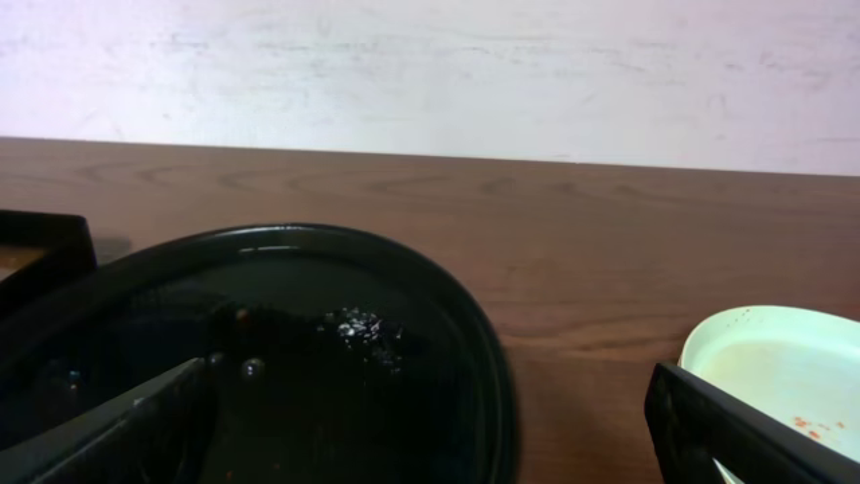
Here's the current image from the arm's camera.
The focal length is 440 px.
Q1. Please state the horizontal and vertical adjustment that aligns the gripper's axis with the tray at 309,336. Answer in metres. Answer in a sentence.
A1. To center the tray at 309,336 on the tool axis, the gripper moves 0.086m to the left and 0.125m down.

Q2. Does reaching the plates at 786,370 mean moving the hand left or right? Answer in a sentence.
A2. Measured against the claw, the plates at 786,370 lies right.

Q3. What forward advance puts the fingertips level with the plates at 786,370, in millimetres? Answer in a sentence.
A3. Ignoring sideways offset, the plates at 786,370 is ahead of the fingertips along the gripper's pointing direction by 155mm.

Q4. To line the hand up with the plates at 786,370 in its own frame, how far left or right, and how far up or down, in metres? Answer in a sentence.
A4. In gripper coordinates, pointing the fingers straight at the plates at 786,370 calls for a shift of 0.239m to the right and 0.127m down.

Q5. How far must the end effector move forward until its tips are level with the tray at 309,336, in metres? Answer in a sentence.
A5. Along where the gripper points, the separation between its tips and the tray at 309,336 is 0.187m.

